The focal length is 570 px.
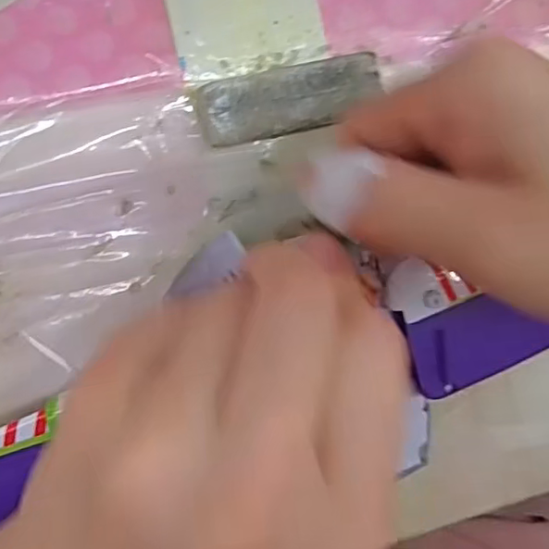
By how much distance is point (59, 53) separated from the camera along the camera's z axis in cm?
19.5

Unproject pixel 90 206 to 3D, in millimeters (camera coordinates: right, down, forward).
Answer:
(-69, -27, 205)

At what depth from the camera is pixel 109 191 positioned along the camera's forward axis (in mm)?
206

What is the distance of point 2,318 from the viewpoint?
0.205 meters

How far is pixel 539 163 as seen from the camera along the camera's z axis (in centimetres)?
12.5

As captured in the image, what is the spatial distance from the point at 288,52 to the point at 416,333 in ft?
0.382

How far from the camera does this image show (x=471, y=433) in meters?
0.257

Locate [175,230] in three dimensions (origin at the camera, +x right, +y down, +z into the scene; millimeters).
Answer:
(-38, -19, 213)

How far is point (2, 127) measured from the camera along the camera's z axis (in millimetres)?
193

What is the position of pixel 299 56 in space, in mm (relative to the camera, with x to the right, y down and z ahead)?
(9, -89, 214)

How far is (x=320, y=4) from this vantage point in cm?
21.2

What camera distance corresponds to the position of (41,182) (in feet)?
0.659

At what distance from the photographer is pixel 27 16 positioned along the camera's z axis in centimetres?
19.1
